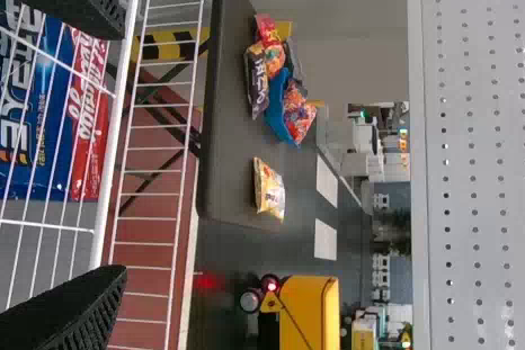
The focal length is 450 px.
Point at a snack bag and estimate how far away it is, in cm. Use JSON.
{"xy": [256, 71], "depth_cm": 144.5}
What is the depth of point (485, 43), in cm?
43.4
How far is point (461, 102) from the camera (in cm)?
42.7
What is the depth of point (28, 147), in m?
0.451
